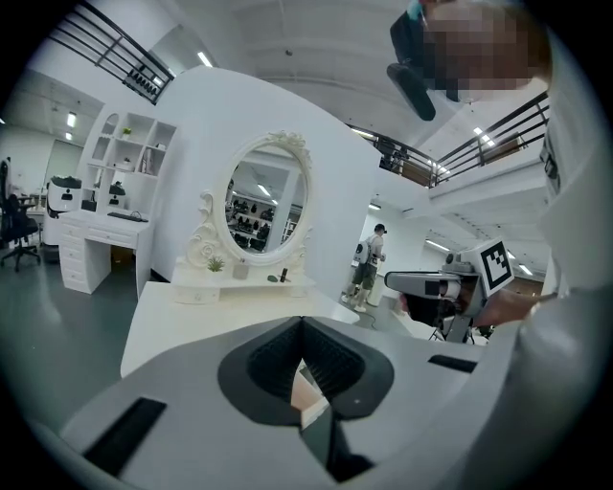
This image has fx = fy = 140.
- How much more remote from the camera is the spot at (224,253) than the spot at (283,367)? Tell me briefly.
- The spot at (224,253) is farther by 508 mm.
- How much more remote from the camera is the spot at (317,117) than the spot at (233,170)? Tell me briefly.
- The spot at (317,117) is farther by 559 mm.
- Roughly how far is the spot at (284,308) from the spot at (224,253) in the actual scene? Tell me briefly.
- They're about 377 mm apart.
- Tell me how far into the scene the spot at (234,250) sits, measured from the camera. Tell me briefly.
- Depth: 600 mm.
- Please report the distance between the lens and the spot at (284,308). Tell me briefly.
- The camera is 652 mm from the spot at (284,308).
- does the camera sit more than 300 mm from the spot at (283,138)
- yes
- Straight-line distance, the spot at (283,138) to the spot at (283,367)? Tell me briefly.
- I'd say 793 mm.
